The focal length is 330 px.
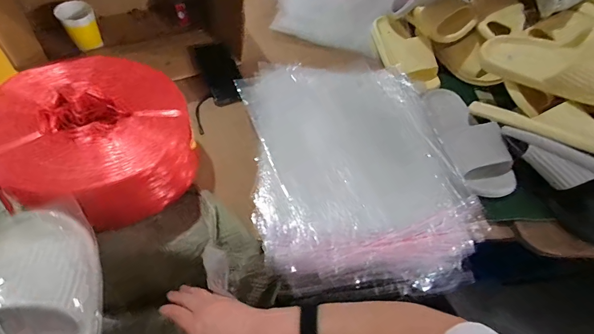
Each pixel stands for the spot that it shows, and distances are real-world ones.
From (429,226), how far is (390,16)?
1.910ft

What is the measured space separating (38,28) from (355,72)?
702 millimetres

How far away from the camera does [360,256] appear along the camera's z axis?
501mm

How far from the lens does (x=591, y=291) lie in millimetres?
564

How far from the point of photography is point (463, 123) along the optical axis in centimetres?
67.6

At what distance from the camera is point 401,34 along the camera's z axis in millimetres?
873

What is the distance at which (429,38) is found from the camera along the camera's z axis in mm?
802

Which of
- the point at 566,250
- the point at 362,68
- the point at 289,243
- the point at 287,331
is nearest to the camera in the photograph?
the point at 287,331

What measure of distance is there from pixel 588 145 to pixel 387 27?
52.4cm

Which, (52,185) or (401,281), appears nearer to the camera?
(52,185)

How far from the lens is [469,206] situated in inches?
21.70

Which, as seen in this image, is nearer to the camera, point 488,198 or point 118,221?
point 118,221

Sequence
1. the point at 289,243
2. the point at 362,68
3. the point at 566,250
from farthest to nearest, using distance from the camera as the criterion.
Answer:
the point at 362,68 → the point at 566,250 → the point at 289,243

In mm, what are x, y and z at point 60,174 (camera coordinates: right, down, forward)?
(-298, 9, 422)

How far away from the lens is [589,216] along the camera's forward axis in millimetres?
568

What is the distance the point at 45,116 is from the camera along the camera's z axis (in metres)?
0.478

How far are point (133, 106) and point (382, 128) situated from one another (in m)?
0.435

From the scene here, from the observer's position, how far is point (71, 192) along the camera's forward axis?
1.381 ft

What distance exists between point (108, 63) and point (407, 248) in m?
0.552

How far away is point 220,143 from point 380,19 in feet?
1.734

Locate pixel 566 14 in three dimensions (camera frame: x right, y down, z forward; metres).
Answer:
(0.545, -0.308, 0.678)

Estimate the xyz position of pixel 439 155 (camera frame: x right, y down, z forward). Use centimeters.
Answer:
(26.0, -2.2, 61.2)

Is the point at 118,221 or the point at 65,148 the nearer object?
the point at 65,148
